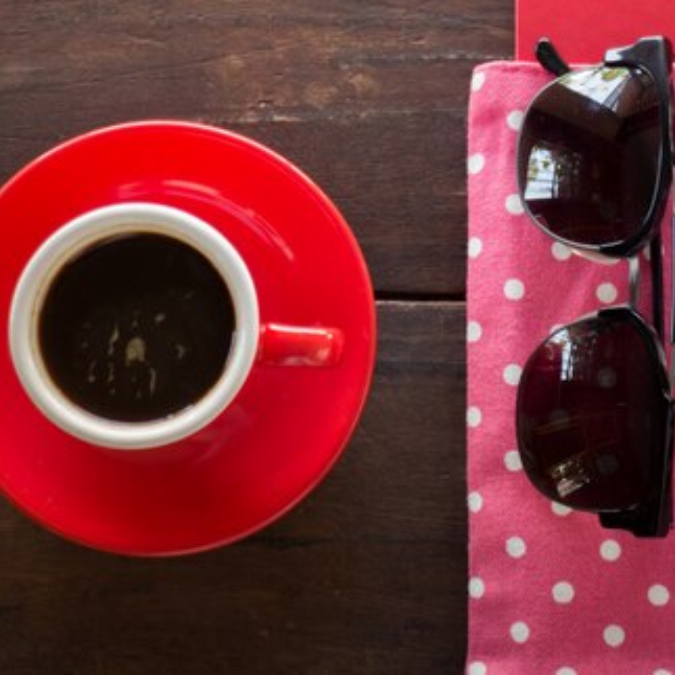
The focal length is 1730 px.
Input: I'd like the distance from the camera to the point at column 588, row 170. Answer in cm.
Output: I'd say 55.4 cm.
Input: Work out how far the sunglasses is from the camera's viewpoint. Answer in cm.
Output: Roughly 55.4 cm from the viewpoint.
Input: Depth estimate for the red saucer, please. Answer in cm.
Output: 53.3 cm, roughly.
Input: Could you tell me how far apart the dark sunglass lens @ column 594, row 414 and the sunglasses @ column 609, row 347 really are in cm?
Output: approx 2.2 cm
Input: What distance is the dark sunglass lens @ column 594, row 414 from the camera at in cm?
Output: I'd say 55.3 cm.
Input: What depth does the camera see the point at column 525, row 182 at in cm?
Output: The point at column 525, row 182 sits about 55.7 cm away.
